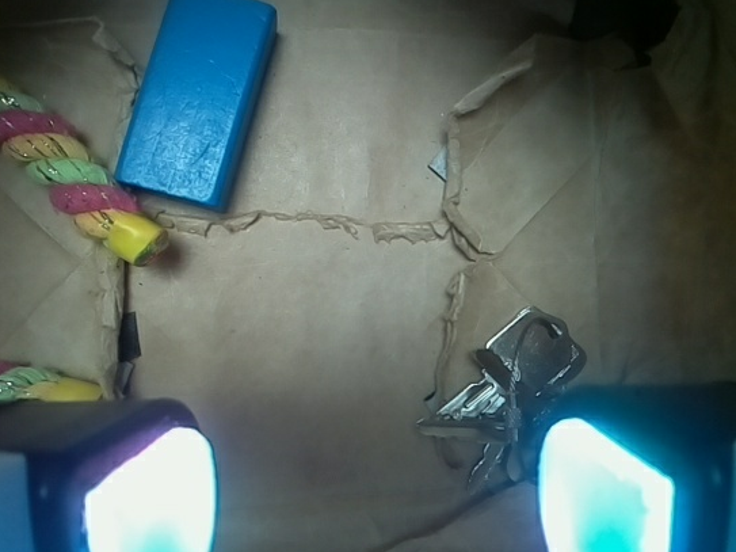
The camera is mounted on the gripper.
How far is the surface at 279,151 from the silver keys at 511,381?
about 10.6 centimetres
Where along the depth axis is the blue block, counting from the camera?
about 12.1 centimetres
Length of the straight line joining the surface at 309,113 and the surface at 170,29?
about 4.6 centimetres
